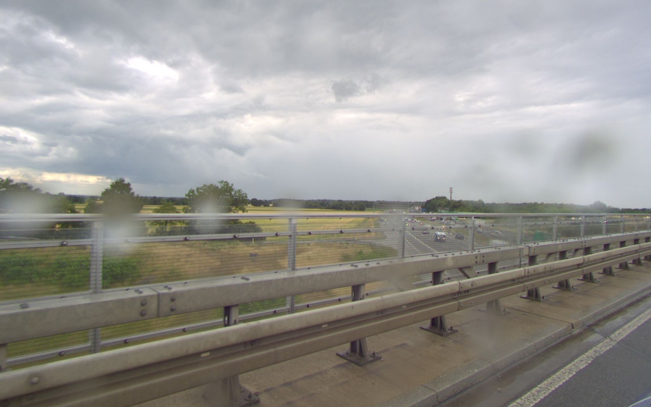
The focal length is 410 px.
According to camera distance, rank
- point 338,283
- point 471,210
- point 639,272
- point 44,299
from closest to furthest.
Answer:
point 471,210 < point 639,272 < point 338,283 < point 44,299

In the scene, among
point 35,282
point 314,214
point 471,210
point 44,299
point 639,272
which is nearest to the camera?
point 314,214

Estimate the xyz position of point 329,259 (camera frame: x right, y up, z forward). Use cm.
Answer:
(55, -924, 7081)

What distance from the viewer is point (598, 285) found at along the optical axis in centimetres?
754

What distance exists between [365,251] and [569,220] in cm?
4592

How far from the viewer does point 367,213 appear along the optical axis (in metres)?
5.29

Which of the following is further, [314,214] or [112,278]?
[112,278]

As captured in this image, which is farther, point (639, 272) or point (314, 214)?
point (639, 272)

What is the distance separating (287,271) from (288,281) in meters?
11.8

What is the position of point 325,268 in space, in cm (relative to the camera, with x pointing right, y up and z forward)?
(-3, -807, 5269)

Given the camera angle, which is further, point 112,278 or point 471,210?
point 112,278

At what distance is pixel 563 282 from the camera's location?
24.5 feet

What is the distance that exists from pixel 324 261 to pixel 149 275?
2656 cm

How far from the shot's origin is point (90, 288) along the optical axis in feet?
186

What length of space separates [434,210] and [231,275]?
51680 mm

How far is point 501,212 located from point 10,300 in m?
60.7

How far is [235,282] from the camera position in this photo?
48036 millimetres

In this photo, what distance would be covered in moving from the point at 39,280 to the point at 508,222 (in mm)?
68888

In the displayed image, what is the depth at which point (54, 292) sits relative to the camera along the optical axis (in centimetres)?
5287

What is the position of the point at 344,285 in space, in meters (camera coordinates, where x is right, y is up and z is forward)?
(1.97, -8.44, 44.15)

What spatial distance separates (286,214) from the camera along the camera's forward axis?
445 centimetres

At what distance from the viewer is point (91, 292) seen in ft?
175

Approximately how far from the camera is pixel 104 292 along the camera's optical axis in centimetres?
5408
